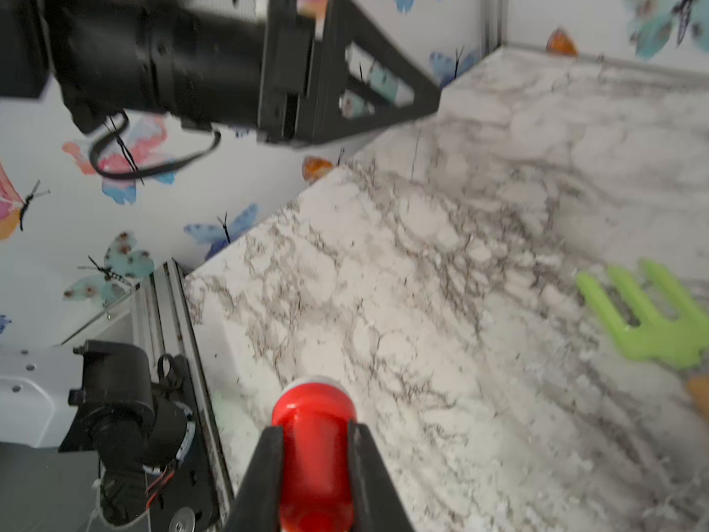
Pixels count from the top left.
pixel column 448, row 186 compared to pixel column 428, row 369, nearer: pixel column 428, row 369
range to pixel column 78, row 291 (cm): 51.2
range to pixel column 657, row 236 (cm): 37.3
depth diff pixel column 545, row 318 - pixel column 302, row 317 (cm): -7.6
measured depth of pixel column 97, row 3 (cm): 13.0
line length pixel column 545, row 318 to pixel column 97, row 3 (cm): 40.0
